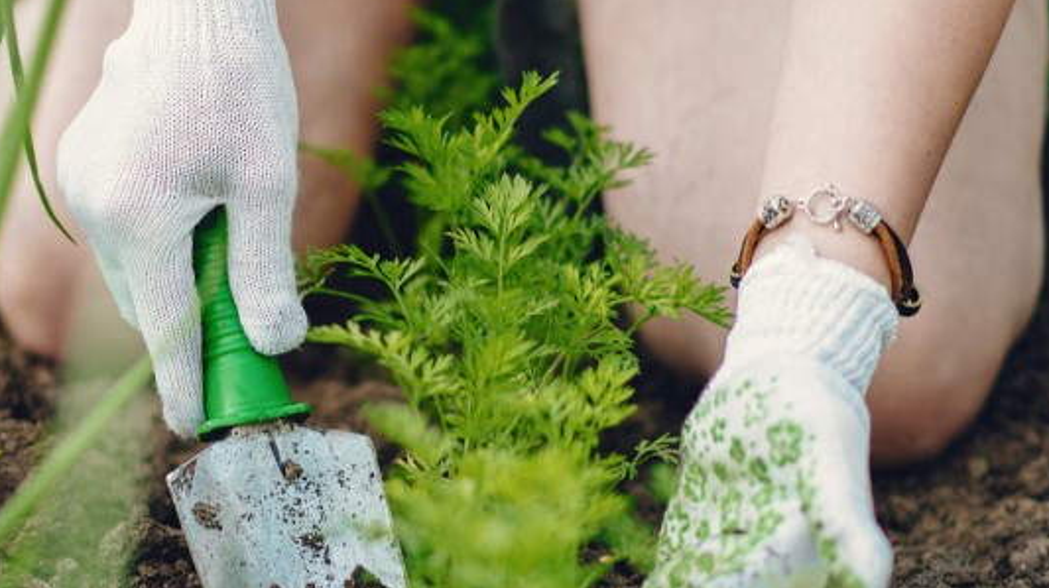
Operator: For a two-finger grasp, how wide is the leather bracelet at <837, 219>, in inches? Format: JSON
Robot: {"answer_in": 2.2}
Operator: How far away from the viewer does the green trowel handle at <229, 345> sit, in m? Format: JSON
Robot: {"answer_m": 0.906}
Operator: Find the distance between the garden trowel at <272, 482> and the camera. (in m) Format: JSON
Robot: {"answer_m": 0.892}
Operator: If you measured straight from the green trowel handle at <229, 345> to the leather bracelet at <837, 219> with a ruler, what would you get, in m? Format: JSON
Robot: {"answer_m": 0.210}
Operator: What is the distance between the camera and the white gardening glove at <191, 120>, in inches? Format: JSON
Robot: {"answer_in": 36.1}
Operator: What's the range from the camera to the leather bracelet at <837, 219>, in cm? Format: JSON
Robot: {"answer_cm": 89.4}
